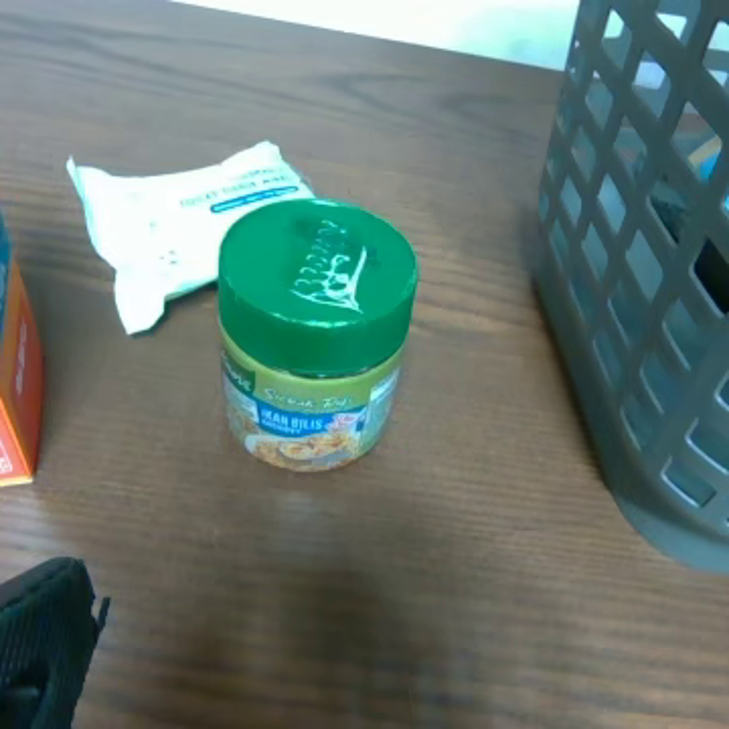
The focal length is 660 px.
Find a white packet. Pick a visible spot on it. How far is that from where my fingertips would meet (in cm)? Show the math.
Where the fingertips would meet: at (407, 599), depth ≈ 9.5 cm
White packet: at (158, 219), depth ≈ 28.8 cm
Forward = object depth − fingertip depth = 28.8 − 9.5 = 19.3 cm
Right of the fingertips ≈ -11.1 cm
Down from the fingertips ≈ -9.8 cm
Distance = √(forward² + right² + down²) = √(19.3² + (-11.1)² + (-9.8)²) = 24.3 cm
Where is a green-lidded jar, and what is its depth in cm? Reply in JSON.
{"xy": [316, 260], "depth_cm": 21.5}
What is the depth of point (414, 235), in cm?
37.2
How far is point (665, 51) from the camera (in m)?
0.19
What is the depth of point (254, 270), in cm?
20.6
